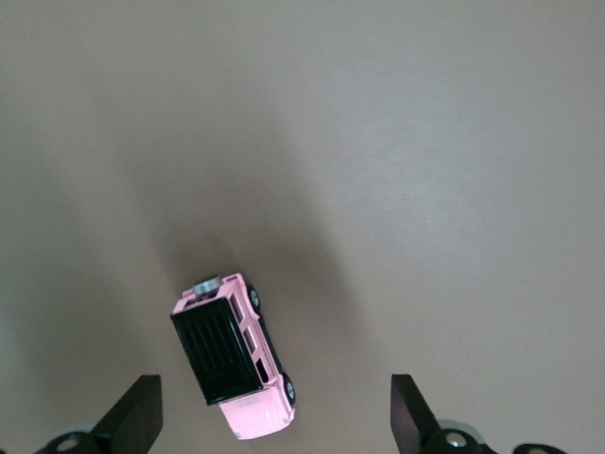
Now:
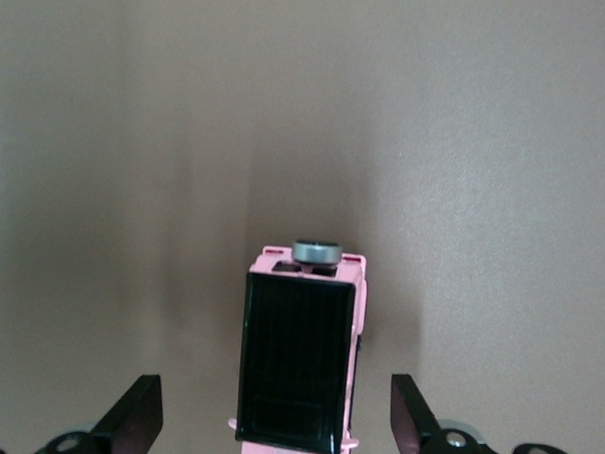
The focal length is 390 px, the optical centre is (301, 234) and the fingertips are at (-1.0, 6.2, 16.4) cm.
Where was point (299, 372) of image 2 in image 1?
[220, 355]
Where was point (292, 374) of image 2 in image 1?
[217, 357]
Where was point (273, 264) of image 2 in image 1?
[185, 303]
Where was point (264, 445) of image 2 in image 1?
[229, 401]
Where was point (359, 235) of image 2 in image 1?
[235, 254]
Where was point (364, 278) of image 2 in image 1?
[242, 284]
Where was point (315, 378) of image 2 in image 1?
[229, 354]
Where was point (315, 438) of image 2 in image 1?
[245, 384]
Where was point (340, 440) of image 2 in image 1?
[258, 379]
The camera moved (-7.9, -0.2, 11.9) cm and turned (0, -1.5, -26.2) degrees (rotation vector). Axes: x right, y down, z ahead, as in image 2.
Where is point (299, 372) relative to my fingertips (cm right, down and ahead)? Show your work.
Same point in image 1: (220, 355)
Lens distortion: small
Without the rotation = (220, 355) rotated by (0, 1.5, 26.2) degrees = (186, 309)
Disparity in x = 186 - 299 = -113 px
Pixels from centre = 186 - 301 = -115 px
Depth = (focal length * move right - pixels from centre * move ahead) / disparity = (390 * (-7.9) - (-115) * 11.9) / (-113) = (-3081 - (-1368.5)) / (-113) = -1712.5 / (-113) = 15.2 cm
Right of the camera = (x - centre x) * depth / focal length = (299 - 301) * 15.2 / 390 = -0.1 cm
Down from the camera = (y - centre y) * depth / focal length = (372 - 234) * 15.2 / 390 = 5.4 cm
Offset = (right, down, depth) - fingertips = (-0.1, 5.4, 15.2) - (-1.0, 6.2, 16.4) = (0.9, -0.8, -1.2) cm
Between the fingers? yes
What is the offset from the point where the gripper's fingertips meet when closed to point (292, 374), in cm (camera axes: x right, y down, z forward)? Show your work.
Same point in image 1: (217, 357)
Lens distortion: small
Without the rotation = (217, 357) rotated by (0, 1.5, 26.2) degrees = (182, 309)
Disparity in x = 182 - 292 = -110 px
Pixels from centre = 182 - 301 = -119 px
Depth = (focal length * move right - pixels from centre * move ahead) / disparity = (390 * (-7.9) - (-119) * 11.9) / (-110) = (-3081 - (-1416.1)) / (-110) = -1664.9 / (-110) = 15.1 cm
Right of the camera = (x - centre x) * depth / focal length = (292 - 301) * 15.1 / 390 = -0.3 cm
Down from the camera = (y - centre y) * depth / focal length = (374 - 234) * 15.1 / 390 = 5.4 cm
Offset = (right, down, depth) - fingertips = (-0.3, 5.4, 15.1) - (-1.0, 6.2, 16.4) = (0.7, -0.8, -1.3) cm
Between the fingers? yes
